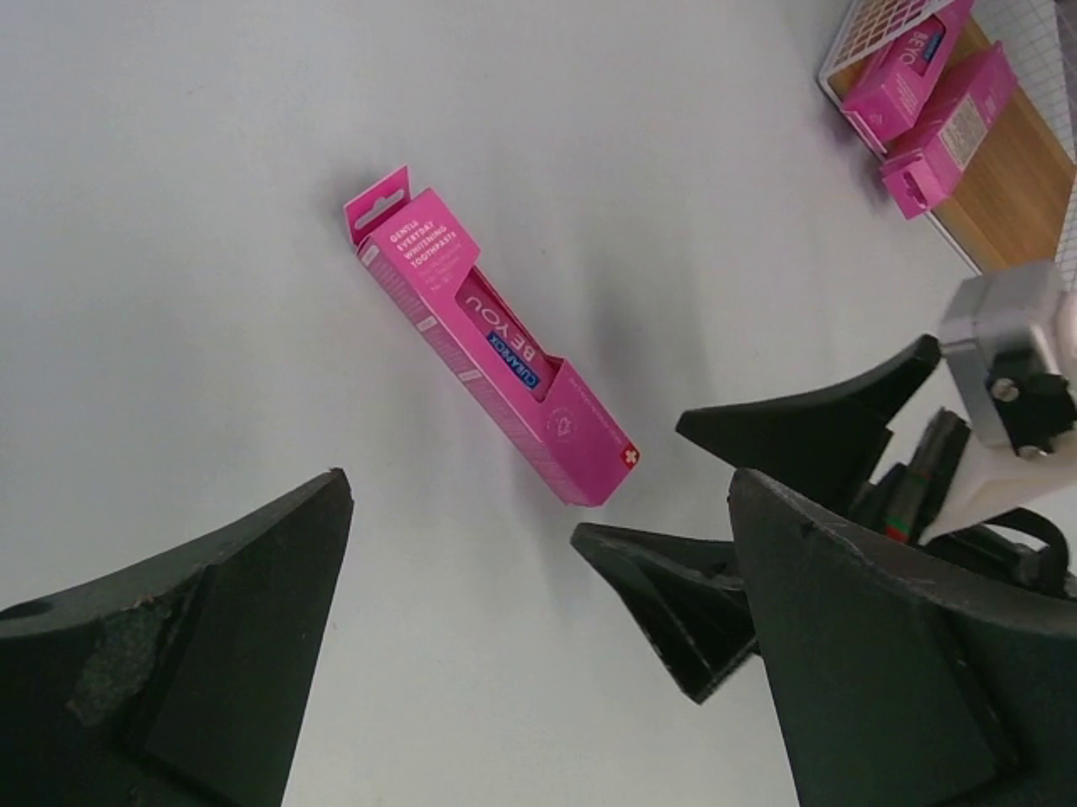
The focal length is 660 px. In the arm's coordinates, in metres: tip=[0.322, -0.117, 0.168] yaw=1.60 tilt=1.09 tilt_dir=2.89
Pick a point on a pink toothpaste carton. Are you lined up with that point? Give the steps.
Pink toothpaste carton: pixel (899, 76)
Where the gripper would land if lowered vertically: (371, 495)
Gap right in the picture: about 0.327 m
Gap up in the picture: about 0.274 m
Picture right, in the arm's axes = (cos(yaw), sin(yaw)) = (cos(1.60), sin(1.60)) = (-0.029, 1.000)
Picture up, in the arm's axes = (-sin(yaw), cos(yaw)) = (-1.000, -0.029)
Move = gap right * picture right + gap up * picture up = 0.327 * (-0.029, 1.000) + 0.274 * (-1.000, -0.029) = (-0.283, 0.319) m
Goal = tip + move = (0.322, -0.117) + (-0.283, 0.319) = (0.039, 0.202) m
Distance to move = sqrt((-0.283)^2 + 0.319^2) = 0.426 m
Lined up (within 0.02 m)? 0.426 >= 0.02, so no
